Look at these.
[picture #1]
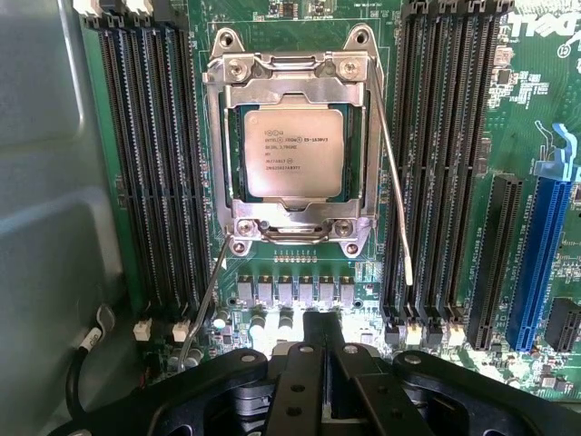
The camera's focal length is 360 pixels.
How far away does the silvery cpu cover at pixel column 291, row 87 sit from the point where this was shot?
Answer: 0.15 meters
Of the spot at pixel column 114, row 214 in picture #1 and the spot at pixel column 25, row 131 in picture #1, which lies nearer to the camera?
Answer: the spot at pixel column 25, row 131 in picture #1
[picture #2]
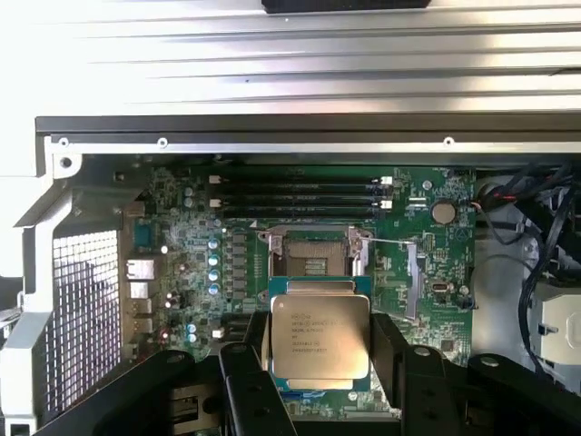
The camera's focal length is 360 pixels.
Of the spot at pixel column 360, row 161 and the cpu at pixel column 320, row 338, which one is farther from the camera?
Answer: the spot at pixel column 360, row 161
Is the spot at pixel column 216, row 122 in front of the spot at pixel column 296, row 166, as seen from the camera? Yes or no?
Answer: yes
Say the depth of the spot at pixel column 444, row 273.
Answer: 0.32 meters
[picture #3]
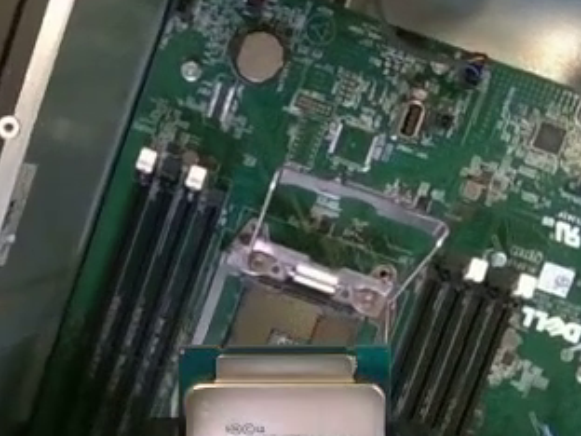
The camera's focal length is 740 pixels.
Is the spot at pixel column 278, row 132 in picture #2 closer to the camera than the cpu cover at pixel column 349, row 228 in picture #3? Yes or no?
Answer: yes
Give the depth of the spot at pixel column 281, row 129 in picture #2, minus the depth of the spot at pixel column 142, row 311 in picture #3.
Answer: -0.13 meters
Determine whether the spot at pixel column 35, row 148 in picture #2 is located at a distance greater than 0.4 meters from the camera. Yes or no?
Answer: no
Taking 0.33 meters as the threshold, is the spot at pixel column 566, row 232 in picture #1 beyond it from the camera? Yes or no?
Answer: no
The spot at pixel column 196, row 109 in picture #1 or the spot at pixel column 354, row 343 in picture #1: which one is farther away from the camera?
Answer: the spot at pixel column 196, row 109 in picture #1
